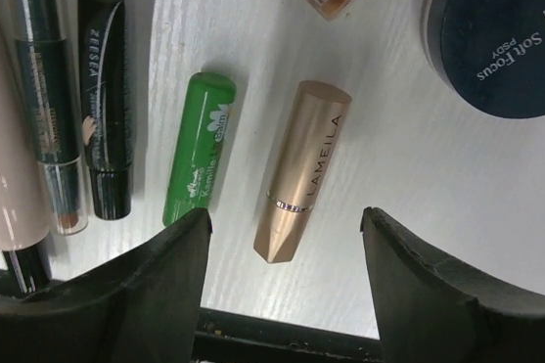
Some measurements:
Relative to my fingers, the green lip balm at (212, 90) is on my left.
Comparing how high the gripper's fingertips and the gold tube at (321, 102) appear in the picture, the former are lower.
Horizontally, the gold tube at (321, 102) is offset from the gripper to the right.
